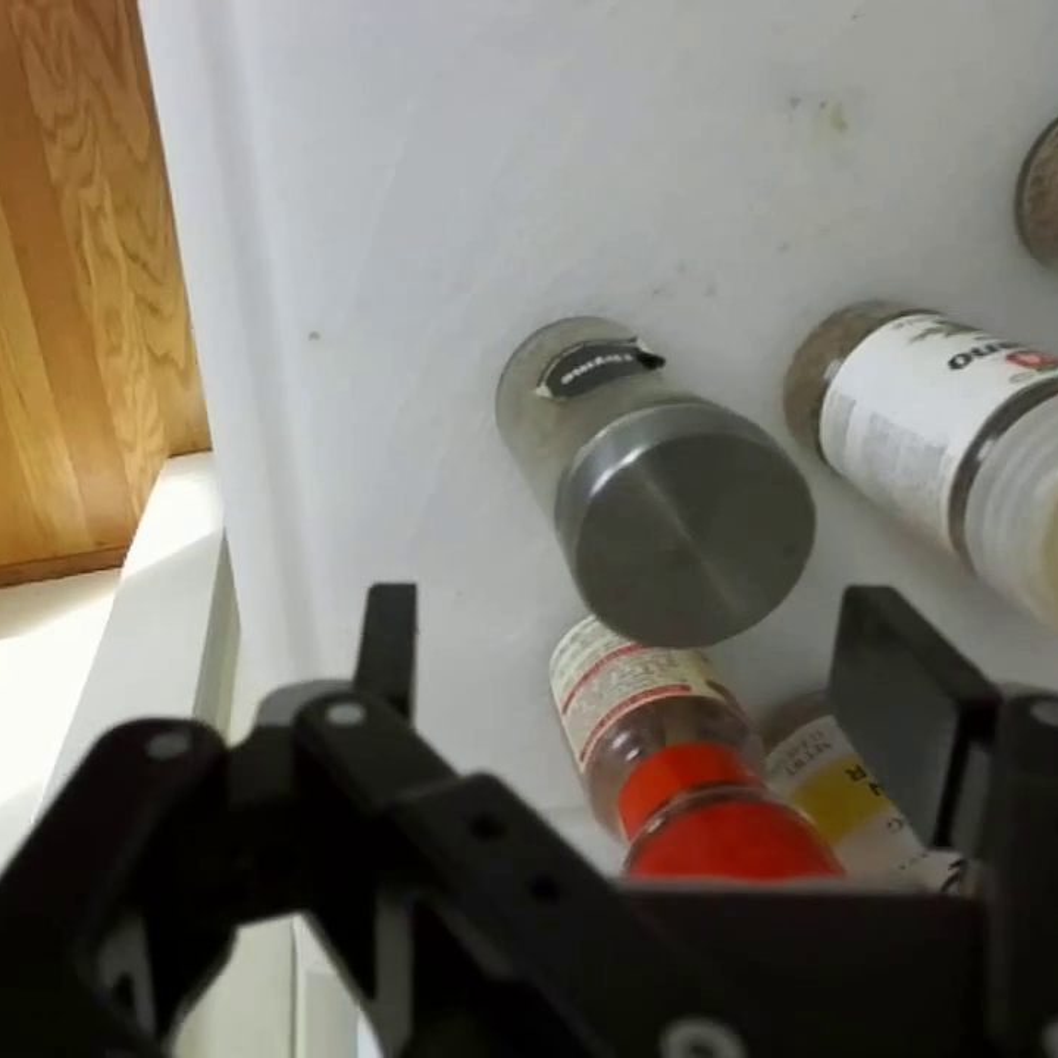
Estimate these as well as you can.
gripper opening for the grey-lidded spice bottle at (647, 479) (centimetres): 4
the white stove cover depth from viewpoint (centimetres): 28
closer: the red-capped bottle at (729, 808) or the grey-lidded spice bottle at (647, 479): grey-lidded spice bottle
the white-capped bottle at (1020, 454) to the white stove cover at (362, 441) straight line (centimetres): 15
distance the red-capped bottle at (729, 808) to the grey-lidded spice bottle at (647, 479) (centimetres): 8
